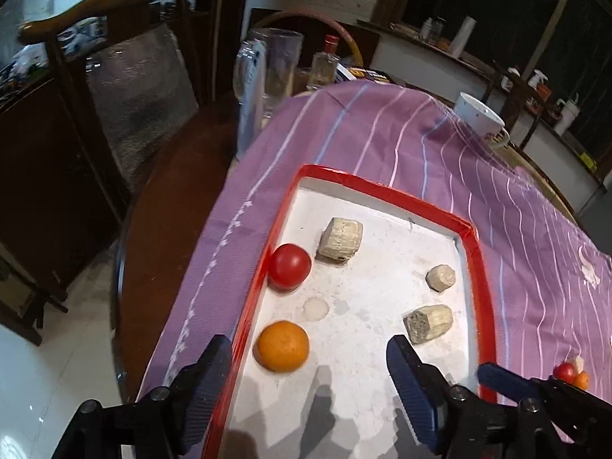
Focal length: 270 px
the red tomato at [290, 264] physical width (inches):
1.2
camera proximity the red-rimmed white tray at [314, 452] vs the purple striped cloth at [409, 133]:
red-rimmed white tray
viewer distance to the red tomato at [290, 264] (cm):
19.2
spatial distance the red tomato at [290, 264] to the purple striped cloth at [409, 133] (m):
0.299
